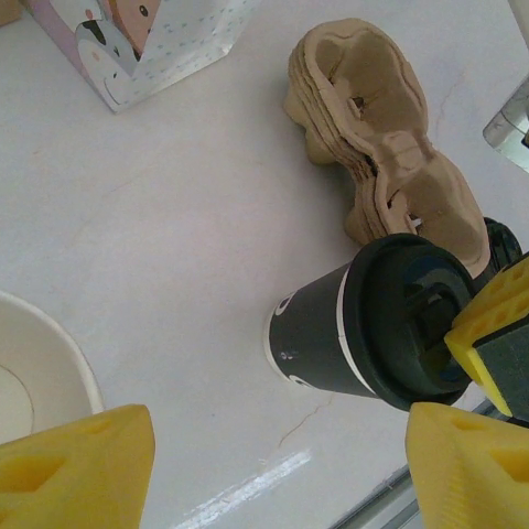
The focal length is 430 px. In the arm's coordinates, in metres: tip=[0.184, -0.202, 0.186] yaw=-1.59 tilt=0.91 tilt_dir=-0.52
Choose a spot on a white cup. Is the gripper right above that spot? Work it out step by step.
White cup: pixel (6, 377)
Going straight down, the gripper lands at: (112, 415)
Offset right in the image ≈ -0.053 m
Offset up in the image ≈ 0.018 m
Image right, in the arm's axes = (cos(yaw), sin(yaw)) = (cos(-1.59), sin(-1.59)) = (-0.019, -1.000)
Image up, in the arm's axes = (-sin(yaw), cos(yaw)) = (1.000, -0.019)
Move = offset right · image right + offset up · image up = -0.053 · (-0.019, -1.000) + 0.018 · (1.000, -0.019) = (0.019, 0.053) m
Target = tip + move = (0.184, -0.202) + (0.019, 0.053) = (0.203, -0.149) m
Distance to move = √(0.019² + 0.053²) = 0.056 m
Lined up (within 0.02 m)? 0.056 ≥ 0.02, so no
